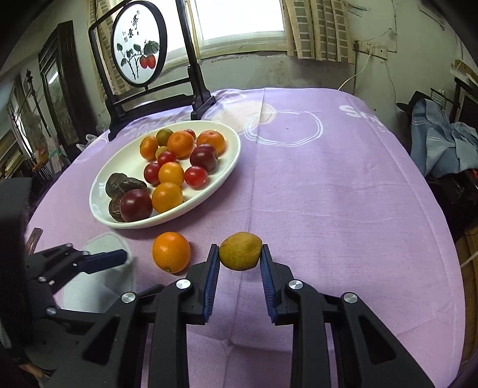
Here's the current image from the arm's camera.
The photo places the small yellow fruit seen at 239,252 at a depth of 11 centimetres.
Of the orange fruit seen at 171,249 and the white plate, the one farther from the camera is the white plate.
